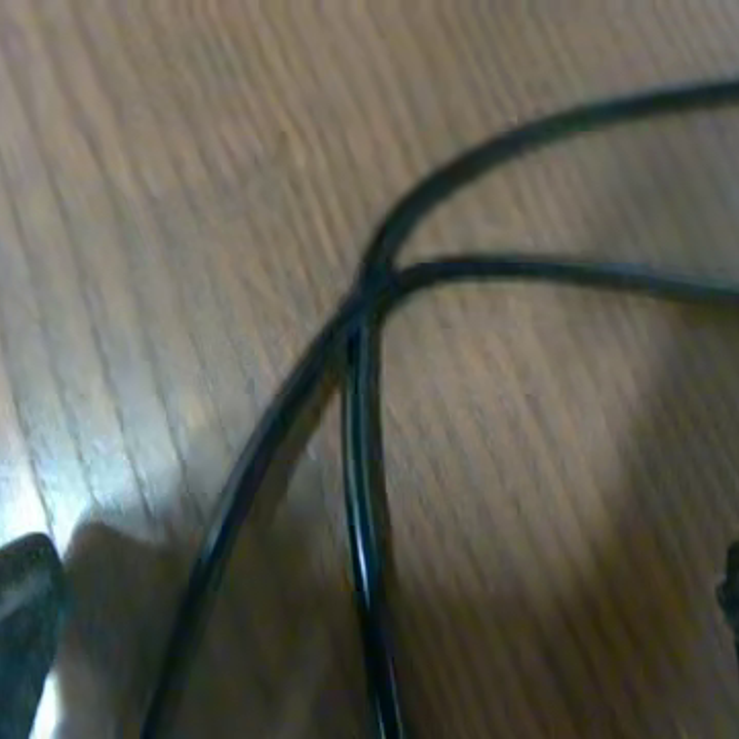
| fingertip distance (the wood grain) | 85 millimeters |
